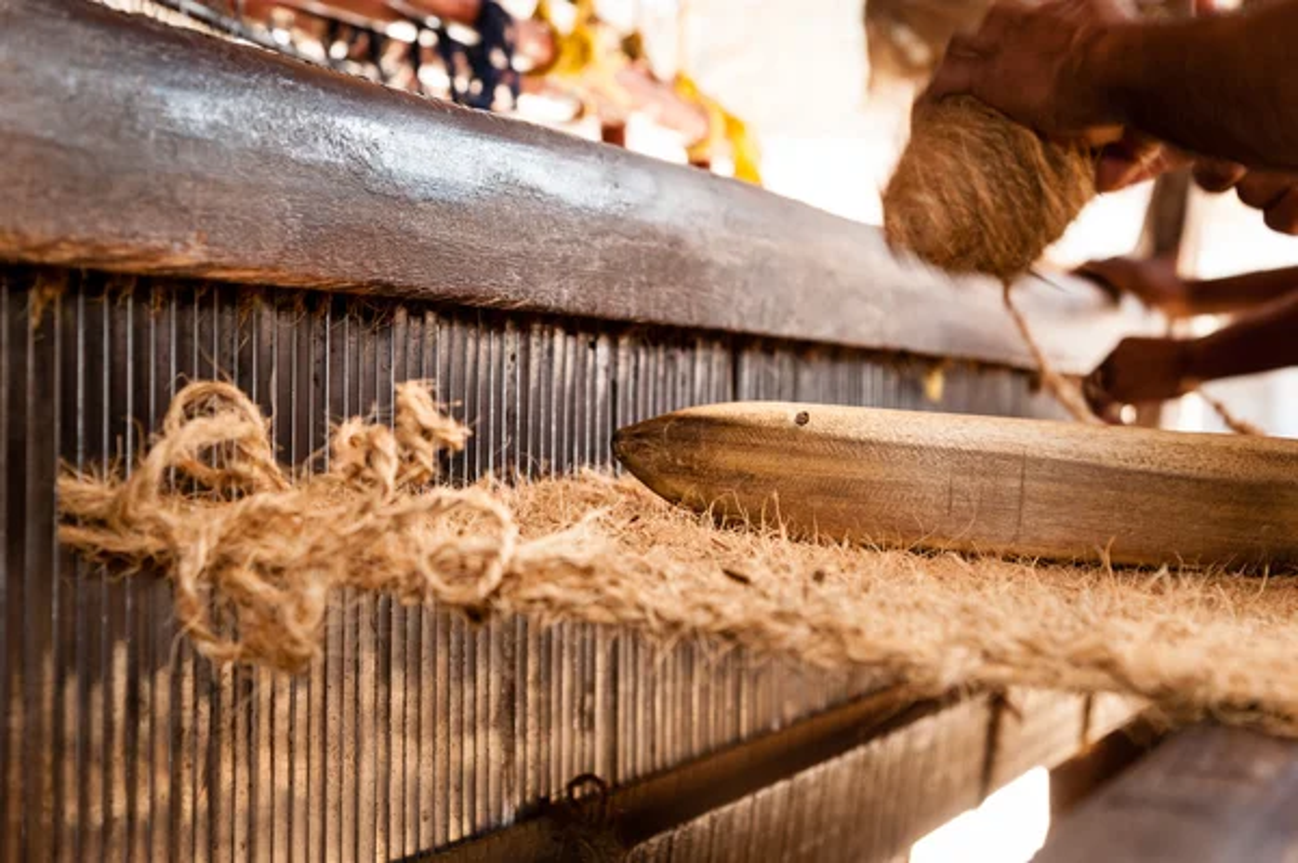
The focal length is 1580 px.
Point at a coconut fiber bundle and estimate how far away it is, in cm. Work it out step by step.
Position in the image: (983, 189)
Edges: (888, 187), (1093, 193)
Span in pixels = sqrt((1093 - 888)^2 + (193 - 187)^2) = 205 px
Physical span: about 11.0 cm
Depth = focal length * physical span / span in pixels = 1580 * 11.0 / 205 = 84.8 cm
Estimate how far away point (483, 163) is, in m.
0.817
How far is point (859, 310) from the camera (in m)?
1.095
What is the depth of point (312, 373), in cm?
79.4
